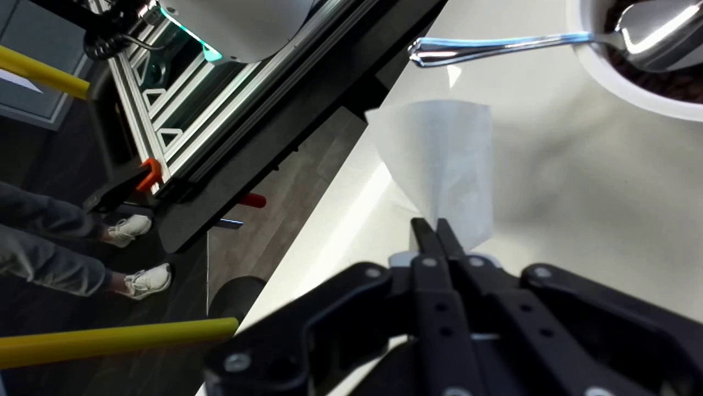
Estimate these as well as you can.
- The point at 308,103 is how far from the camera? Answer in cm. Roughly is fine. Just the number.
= 46
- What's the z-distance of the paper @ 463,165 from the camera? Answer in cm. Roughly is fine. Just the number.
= 18
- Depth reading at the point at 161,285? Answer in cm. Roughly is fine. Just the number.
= 178
